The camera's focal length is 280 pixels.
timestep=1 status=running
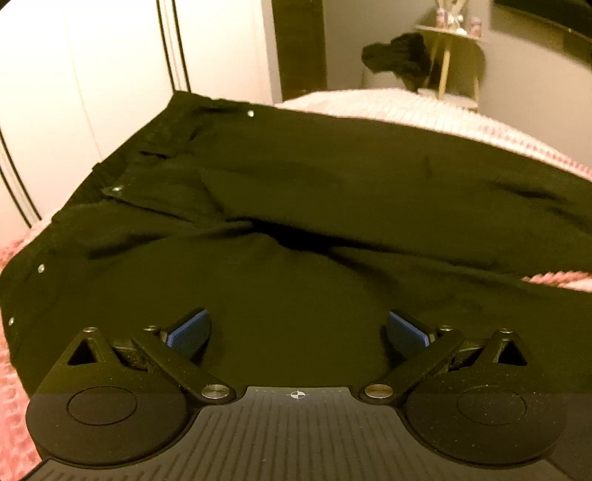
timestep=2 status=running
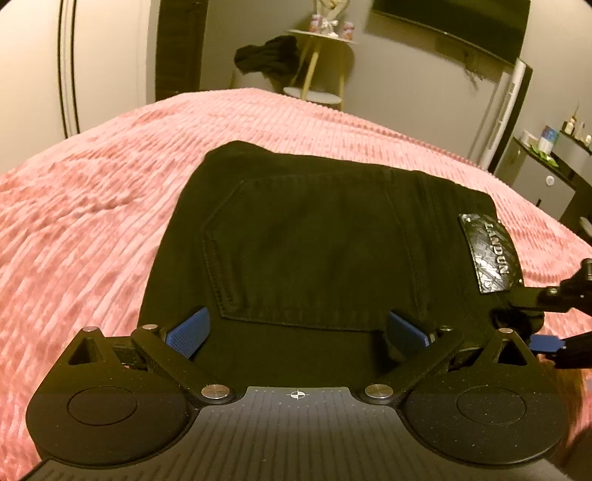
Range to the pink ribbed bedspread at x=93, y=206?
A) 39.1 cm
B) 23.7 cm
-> B)
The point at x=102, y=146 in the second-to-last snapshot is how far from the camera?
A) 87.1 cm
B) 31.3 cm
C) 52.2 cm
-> A)
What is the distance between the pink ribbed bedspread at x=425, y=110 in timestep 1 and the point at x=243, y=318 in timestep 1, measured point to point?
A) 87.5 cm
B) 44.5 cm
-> B)
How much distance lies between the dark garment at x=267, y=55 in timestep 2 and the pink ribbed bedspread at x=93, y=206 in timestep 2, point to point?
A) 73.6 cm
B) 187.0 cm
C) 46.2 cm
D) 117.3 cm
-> B)
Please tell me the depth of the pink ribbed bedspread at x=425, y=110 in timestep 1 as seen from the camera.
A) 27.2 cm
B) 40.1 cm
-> B)
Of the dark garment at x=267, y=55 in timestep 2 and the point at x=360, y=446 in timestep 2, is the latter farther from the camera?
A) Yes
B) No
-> B)
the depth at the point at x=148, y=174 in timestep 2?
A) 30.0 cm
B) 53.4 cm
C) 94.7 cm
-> A)
